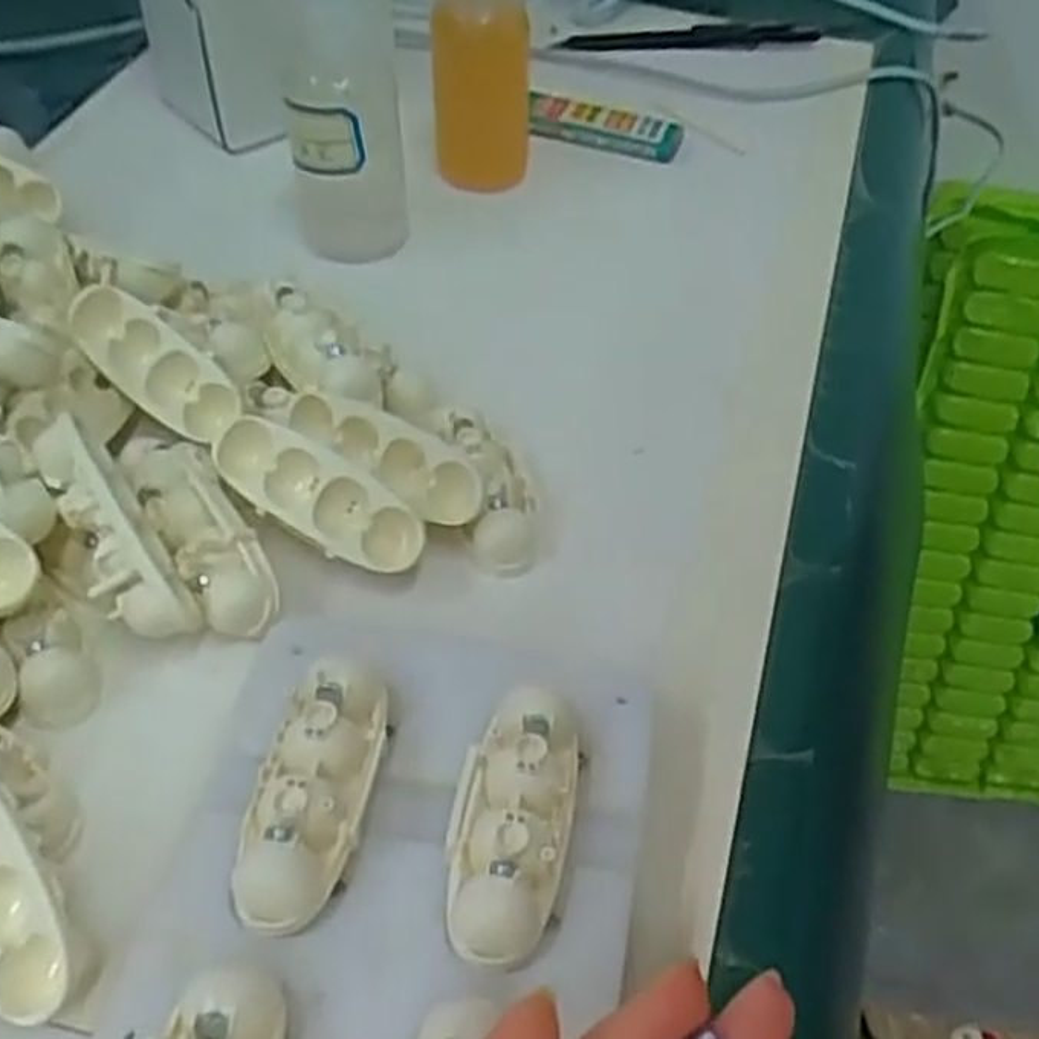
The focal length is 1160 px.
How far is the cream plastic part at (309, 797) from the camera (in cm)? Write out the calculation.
Endpoints: (358, 661), (264, 934)
Real span ≈ 6.4 cm
Span in pixels = √((358 − 264)² + (934 − 661)²) = 289 px
Distance = focal length × real span / span in pixels = 1160 × 6.4 / 289 = 25.7 cm
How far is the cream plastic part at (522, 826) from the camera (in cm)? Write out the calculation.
Endpoints: (536, 685), (485, 965)
Real span ≈ 6.3 cm
Span in pixels = √((536 − 485)² + (965 − 685)²) = 285 px
Distance = focal length × real span / span in pixels = 1160 × 6.3 / 285 = 25.6 cm
